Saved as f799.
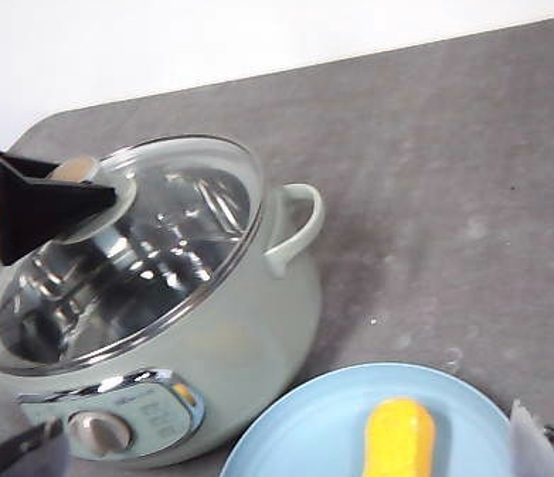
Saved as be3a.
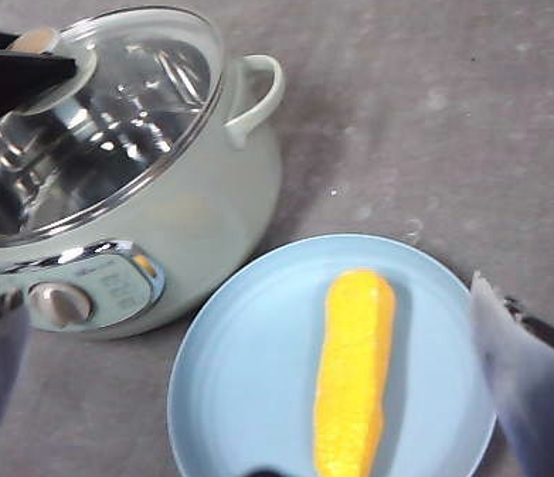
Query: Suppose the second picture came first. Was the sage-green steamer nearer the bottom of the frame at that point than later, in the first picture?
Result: No
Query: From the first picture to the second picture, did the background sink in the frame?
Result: No
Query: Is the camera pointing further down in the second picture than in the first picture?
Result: Yes
